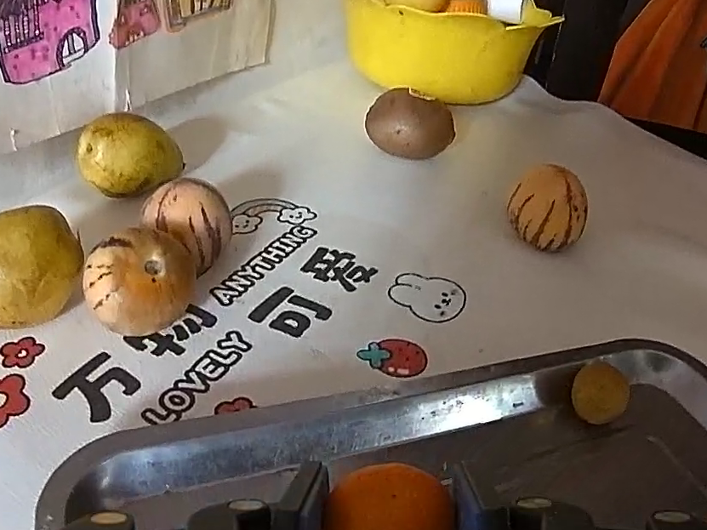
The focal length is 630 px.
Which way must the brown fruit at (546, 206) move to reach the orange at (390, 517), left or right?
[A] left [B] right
A
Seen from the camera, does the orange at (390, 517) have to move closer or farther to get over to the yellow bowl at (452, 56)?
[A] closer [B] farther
B
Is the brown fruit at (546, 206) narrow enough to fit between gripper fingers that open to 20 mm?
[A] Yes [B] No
B
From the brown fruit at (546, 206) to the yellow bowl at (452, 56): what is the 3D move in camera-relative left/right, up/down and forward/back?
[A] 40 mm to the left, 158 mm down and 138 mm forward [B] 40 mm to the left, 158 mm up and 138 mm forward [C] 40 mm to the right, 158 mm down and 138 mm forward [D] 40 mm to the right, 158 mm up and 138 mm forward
B
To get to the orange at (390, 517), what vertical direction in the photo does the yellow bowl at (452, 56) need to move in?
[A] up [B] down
B
